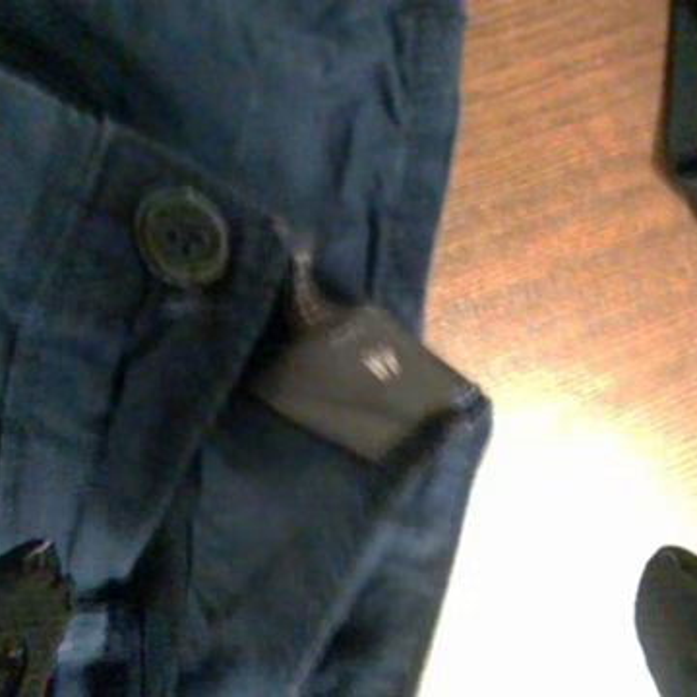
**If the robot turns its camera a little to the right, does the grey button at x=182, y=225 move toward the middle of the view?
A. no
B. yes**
A. no

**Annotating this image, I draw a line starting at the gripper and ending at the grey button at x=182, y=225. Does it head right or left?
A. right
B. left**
B. left

